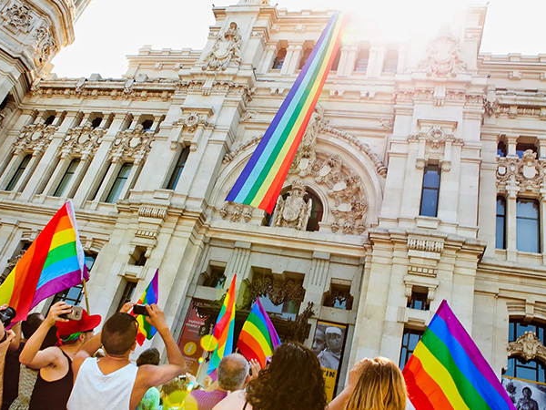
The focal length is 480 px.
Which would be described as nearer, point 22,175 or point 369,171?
point 369,171

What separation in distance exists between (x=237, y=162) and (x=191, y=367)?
908 centimetres

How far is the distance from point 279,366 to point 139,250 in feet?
53.5

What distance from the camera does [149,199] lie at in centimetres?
2011

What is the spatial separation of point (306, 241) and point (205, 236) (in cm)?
424

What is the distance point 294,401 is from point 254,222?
622 inches

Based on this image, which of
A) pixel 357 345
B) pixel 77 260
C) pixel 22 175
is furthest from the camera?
pixel 22 175

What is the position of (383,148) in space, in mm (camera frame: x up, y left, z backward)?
(2380, -4697, -20449)

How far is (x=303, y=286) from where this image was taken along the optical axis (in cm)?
1796

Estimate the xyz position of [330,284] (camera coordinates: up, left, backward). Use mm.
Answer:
(-2992, -2169, -18051)

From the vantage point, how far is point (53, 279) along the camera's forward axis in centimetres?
927

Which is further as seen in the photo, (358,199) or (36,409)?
(358,199)

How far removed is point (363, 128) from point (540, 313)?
32.3 ft

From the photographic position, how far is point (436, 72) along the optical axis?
20.4 metres

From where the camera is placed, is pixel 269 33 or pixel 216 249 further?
pixel 269 33

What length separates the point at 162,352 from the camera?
683 inches

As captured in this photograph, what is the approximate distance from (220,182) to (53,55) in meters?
16.9

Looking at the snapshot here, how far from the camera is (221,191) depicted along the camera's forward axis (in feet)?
69.8

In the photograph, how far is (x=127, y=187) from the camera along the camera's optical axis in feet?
77.3

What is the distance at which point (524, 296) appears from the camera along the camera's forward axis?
1667cm

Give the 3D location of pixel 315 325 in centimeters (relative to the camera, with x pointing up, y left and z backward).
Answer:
(-426, -149, -1695)

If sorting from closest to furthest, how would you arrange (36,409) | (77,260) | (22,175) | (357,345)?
(36,409), (77,260), (357,345), (22,175)

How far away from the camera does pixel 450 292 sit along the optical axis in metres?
15.6
